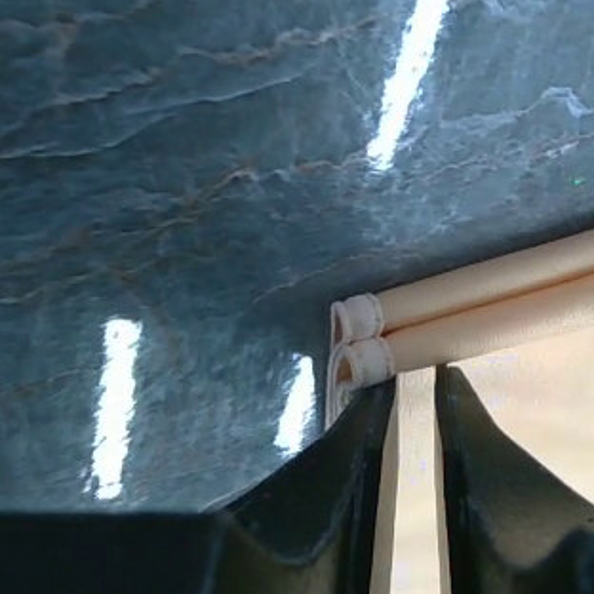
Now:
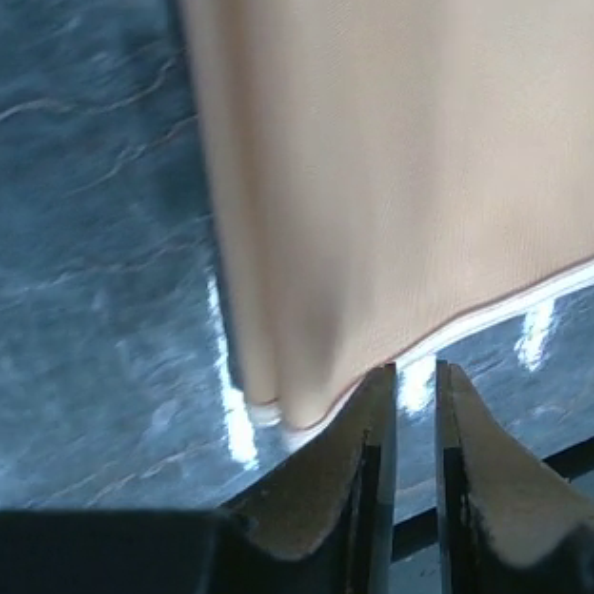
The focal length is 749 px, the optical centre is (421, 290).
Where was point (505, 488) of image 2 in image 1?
on the gripper
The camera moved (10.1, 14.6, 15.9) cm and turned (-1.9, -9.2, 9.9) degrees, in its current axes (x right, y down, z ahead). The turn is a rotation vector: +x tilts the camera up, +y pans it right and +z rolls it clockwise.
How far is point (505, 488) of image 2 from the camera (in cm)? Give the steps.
Same point in image 1: it moves with the camera, so can't triangulate
Estimated depth ≈ 8.8 cm
